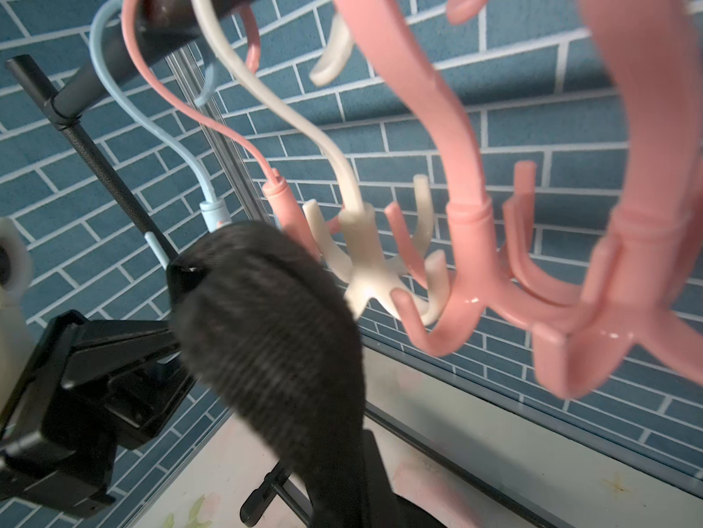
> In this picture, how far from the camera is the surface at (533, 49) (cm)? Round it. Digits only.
27
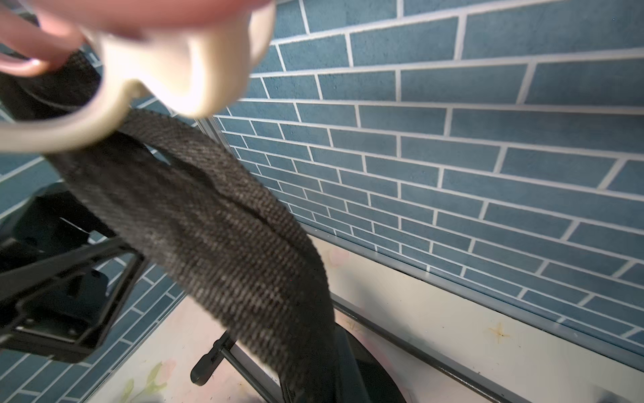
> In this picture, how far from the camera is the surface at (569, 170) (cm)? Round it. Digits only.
24
